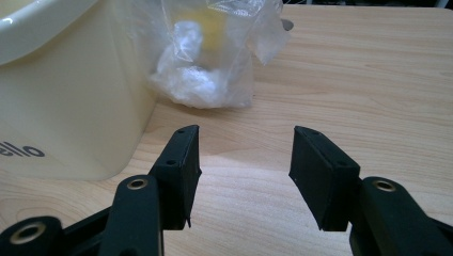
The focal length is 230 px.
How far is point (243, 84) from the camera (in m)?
0.225
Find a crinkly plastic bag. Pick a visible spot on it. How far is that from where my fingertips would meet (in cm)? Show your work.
Where the fingertips would meet: at (244, 141), depth: about 11.2 cm
Crinkly plastic bag: at (197, 37), depth: about 20.4 cm
Forward = object depth - fingertip depth = 20.4 - 11.2 = 9.2 cm
Right of the fingertips: about -3.4 cm
Down from the fingertips: about -8.6 cm
Total distance = sqrt(forward^2 + right^2 + down^2) = sqrt(9.2^2 + (-3.4)^2 + (-8.6)^2) = 13.0 cm
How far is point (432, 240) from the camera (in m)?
0.049
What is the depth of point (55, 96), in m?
0.155
